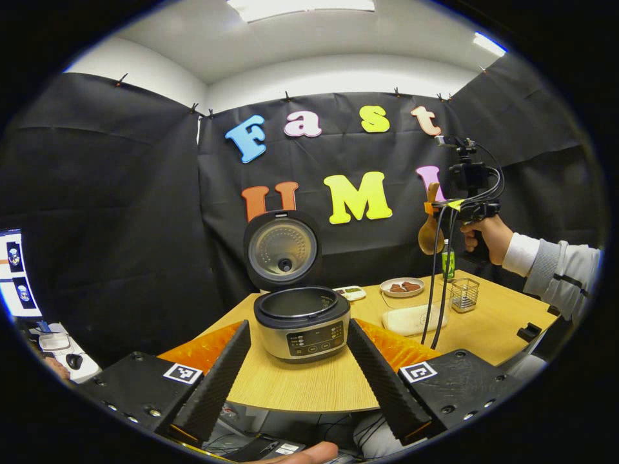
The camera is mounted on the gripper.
Query: How far does the camera sit from point x=235, y=121? Tell me briefly.
Result: The range from the camera to point x=235, y=121 is 107.8 centimetres.
Query: Work out how far point x=404, y=274 is from point x=187, y=253. Tell me briefly.
Result: A straight line from point x=404, y=274 to point x=187, y=253 would be 117.5 centimetres long.
Query: Would point x=144, y=303 be farther from the viewpoint than point x=334, y=298?
Result: yes
Query: Is point x=262, y=354 out past 100 centimetres from the camera?
Result: no
Query: What is the distance between the camera and point x=404, y=274? Tell me briefly.
Result: The camera is separated from point x=404, y=274 by 103.8 centimetres.
